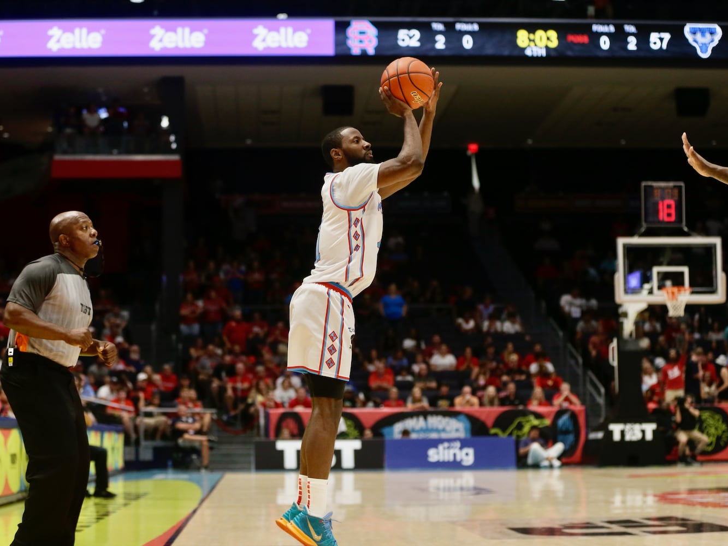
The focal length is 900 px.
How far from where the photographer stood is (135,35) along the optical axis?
18998 mm

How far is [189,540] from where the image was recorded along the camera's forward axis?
5.83 metres

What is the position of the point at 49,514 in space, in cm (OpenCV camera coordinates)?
(-144, 111, 412)

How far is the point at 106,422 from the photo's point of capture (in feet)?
46.6

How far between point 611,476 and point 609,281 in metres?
12.5

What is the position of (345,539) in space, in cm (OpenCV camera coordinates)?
(-12, 172, 585)

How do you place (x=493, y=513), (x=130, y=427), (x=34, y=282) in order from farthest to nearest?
(x=130, y=427) > (x=493, y=513) > (x=34, y=282)

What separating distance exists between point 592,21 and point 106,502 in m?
15.2

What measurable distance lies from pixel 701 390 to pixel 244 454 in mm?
9109

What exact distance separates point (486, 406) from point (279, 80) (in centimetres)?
916

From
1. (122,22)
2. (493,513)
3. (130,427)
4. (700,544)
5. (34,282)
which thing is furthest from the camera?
(122,22)

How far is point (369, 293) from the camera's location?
22.6m

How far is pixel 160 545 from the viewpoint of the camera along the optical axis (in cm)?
567

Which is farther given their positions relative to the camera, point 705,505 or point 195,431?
point 195,431

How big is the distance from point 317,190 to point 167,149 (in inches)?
389

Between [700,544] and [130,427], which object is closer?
[700,544]

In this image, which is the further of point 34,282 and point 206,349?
point 206,349

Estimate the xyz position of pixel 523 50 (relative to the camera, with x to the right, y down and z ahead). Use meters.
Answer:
(3.45, -4.81, 19.62)

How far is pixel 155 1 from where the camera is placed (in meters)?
21.6

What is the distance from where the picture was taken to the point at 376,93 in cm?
2213

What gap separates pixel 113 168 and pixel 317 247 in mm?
16028

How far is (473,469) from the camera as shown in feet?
50.2

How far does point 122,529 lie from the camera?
22.2 feet
